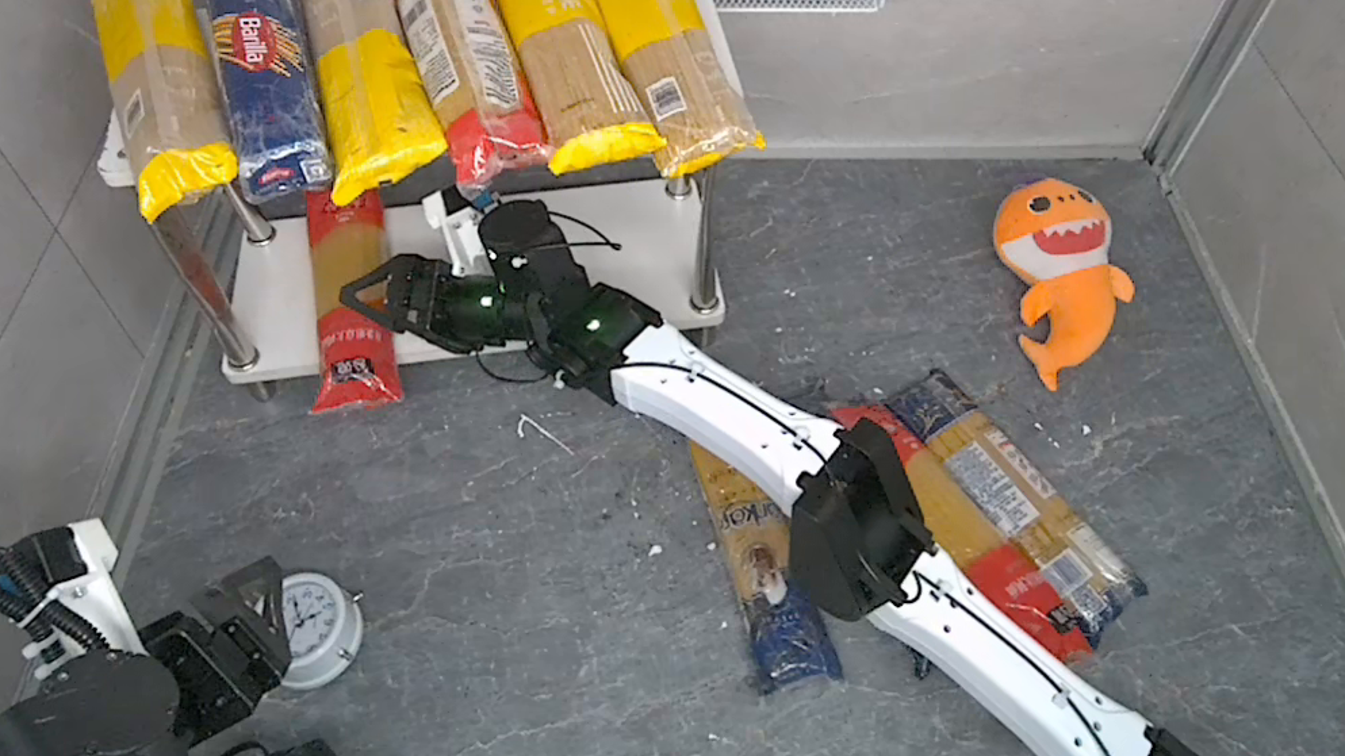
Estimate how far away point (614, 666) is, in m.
0.845
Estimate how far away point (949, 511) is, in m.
0.904
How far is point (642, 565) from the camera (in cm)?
90.4
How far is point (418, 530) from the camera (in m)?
0.923
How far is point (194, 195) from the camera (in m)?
0.704
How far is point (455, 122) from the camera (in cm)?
72.7
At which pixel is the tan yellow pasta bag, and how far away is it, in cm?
(380, 118), 72.9 cm
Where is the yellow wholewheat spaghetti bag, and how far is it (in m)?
(575, 71), 0.762 m
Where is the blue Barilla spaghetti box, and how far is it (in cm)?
(278, 127), 70.9 cm
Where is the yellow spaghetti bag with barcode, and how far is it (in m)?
(690, 102), 0.739 m
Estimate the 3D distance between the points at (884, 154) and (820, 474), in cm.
65.4
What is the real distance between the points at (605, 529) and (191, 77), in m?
0.531
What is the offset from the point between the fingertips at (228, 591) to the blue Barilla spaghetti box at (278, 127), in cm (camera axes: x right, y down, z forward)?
0.3, -30.6, 7.7
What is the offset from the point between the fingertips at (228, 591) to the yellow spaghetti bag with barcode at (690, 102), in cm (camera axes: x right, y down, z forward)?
30.1, -32.9, 10.8
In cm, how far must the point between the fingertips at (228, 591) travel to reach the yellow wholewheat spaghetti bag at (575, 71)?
43.5
